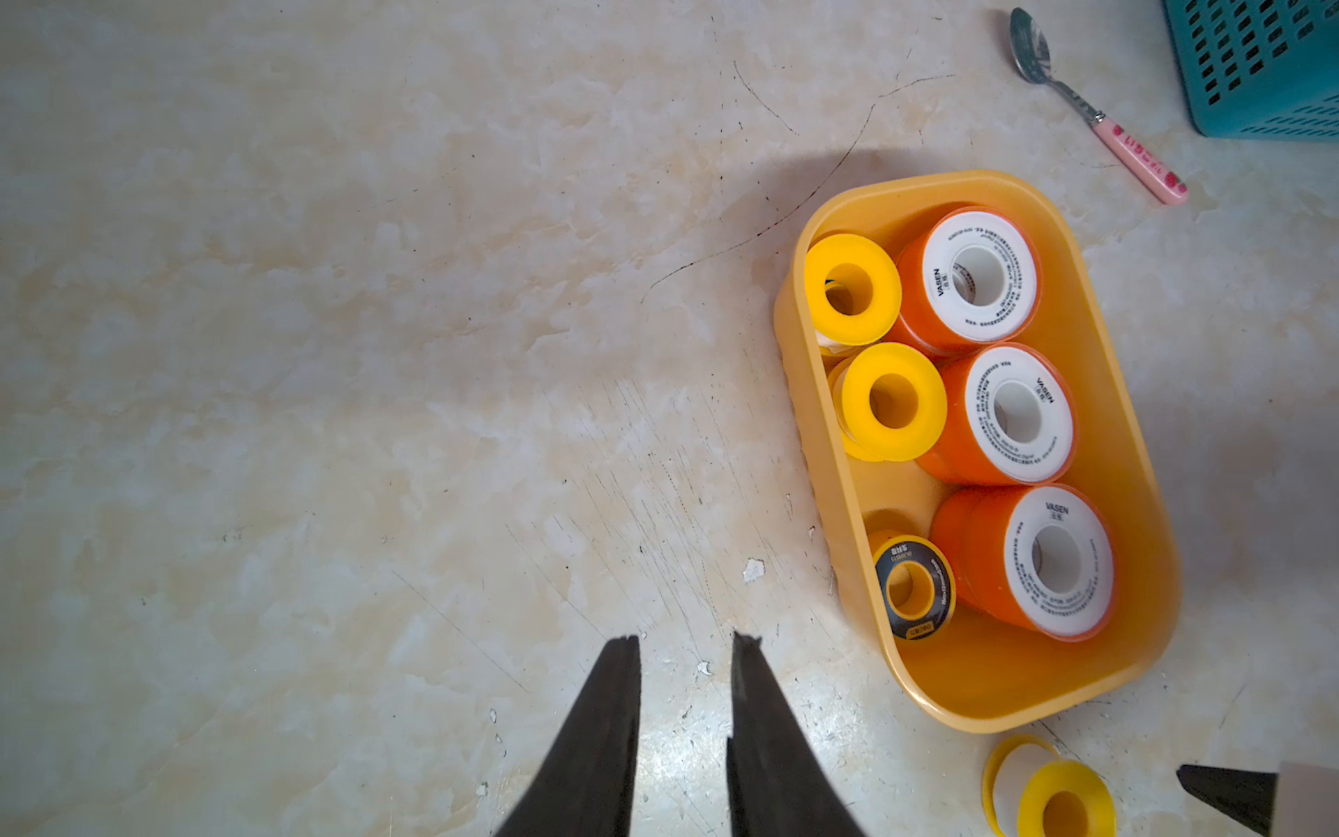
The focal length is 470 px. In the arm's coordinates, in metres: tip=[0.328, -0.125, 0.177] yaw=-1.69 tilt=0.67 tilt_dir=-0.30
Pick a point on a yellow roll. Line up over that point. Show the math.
Yellow roll: at (853, 286)
Where the gripper would land: (632, 563)
Offset right in the image ≈ 0.118 m
Offset up in the image ≈ 0.139 m
Image right, in the arm's axes = (cos(yaw), sin(yaw)) = (cos(-1.69), sin(-1.69)) = (-0.119, -0.993)
Image up, in the arm's axes = (-sin(yaw), cos(yaw)) = (0.993, -0.119)
Move = offset right × image right + offset up × image up = 0.118 × (-0.119, -0.993) + 0.139 × (0.993, -0.119) = (0.124, -0.134) m
Goal = tip + move = (0.328, -0.125) + (0.124, -0.134) = (0.452, -0.259) m
Length of the move = √(0.124² + (-0.134)²) = 0.183 m
Lined up already (within 0.02 m)? 0.183 ≥ 0.02, so no
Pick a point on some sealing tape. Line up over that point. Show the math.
Sealing tape: at (1006, 443)
Where the gripper would land: (632, 563)
Offset right in the image ≈ 0.183 m
Offset up in the image ≈ 0.056 m
Image right, in the arm's axes = (cos(yaw), sin(yaw)) = (cos(-1.69), sin(-1.69)) = (-0.119, -0.993)
Image up, in the arm's axes = (-sin(yaw), cos(yaw)) = (0.993, -0.119)
Move = offset right × image right + offset up × image up = 0.183 × (-0.119, -0.993) + 0.056 × (0.993, -0.119) = (0.034, -0.188) m
Goal = tip + move = (0.328, -0.125) + (0.034, -0.188) = (0.362, -0.313) m
Length of the move = √(0.034² + (-0.188)²) = 0.191 m
Lined up already (within 0.02 m)? 0.191 ≥ 0.02, so no
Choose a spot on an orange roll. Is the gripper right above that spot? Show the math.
Orange roll: at (969, 274)
Where the gripper would land: (632, 563)
Offset right in the image ≈ 0.183 m
Offset up in the image ≈ 0.145 m
Image right, in the arm's axes = (cos(yaw), sin(yaw)) = (cos(-1.69), sin(-1.69)) = (-0.119, -0.993)
Image up, in the arm's axes = (-sin(yaw), cos(yaw)) = (0.993, -0.119)
Move = offset right × image right + offset up × image up = 0.183 × (-0.119, -0.993) + 0.145 × (0.993, -0.119) = (0.122, -0.199) m
Goal = tip + move = (0.328, -0.125) + (0.122, -0.199) = (0.450, -0.324) m
Length of the move = √(0.122² + (-0.199)²) = 0.233 m
Lined up (within 0.02 m)? 0.233 ≥ 0.02, so no
